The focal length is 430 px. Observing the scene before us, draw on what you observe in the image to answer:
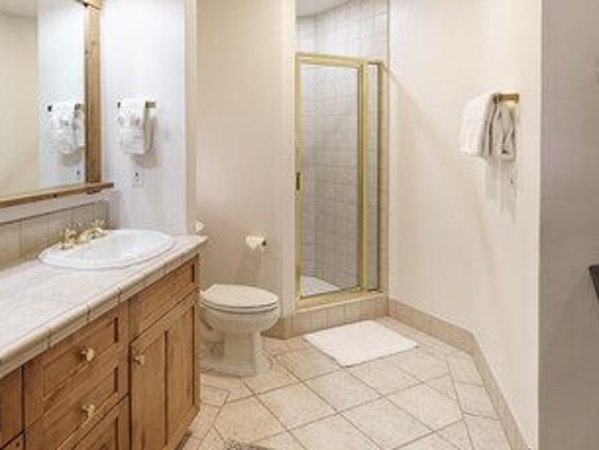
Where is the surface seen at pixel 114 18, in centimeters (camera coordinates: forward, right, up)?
(185, -90, 100)

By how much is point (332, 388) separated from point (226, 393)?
0.55 meters

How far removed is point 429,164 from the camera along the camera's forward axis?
300 centimetres

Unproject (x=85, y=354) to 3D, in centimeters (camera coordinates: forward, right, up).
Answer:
(117, -59, -34)

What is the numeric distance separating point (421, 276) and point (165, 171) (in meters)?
1.95

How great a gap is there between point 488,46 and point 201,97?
5.55ft

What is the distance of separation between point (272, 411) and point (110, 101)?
5.53ft

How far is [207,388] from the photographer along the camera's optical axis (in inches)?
94.6

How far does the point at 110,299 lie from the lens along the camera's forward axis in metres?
1.24

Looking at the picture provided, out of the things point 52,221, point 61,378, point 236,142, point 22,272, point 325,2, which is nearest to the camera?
point 61,378

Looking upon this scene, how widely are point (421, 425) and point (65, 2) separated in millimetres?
2487

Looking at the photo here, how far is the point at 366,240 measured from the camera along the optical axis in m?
3.46

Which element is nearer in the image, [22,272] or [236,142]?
[22,272]

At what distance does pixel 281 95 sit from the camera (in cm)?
270

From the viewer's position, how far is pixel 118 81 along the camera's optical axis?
1907mm

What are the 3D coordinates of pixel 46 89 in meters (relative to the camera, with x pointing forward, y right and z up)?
(1.60, -1.08, 0.57)

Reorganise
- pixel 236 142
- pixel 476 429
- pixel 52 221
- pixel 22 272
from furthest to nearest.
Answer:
pixel 236 142 → pixel 476 429 → pixel 52 221 → pixel 22 272

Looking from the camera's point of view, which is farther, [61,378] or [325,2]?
[325,2]

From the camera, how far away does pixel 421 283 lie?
127 inches

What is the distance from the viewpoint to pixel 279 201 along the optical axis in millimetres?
2839

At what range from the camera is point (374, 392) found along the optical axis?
2.52 m

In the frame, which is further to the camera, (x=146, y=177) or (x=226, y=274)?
(x=226, y=274)

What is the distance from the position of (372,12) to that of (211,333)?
8.38 feet
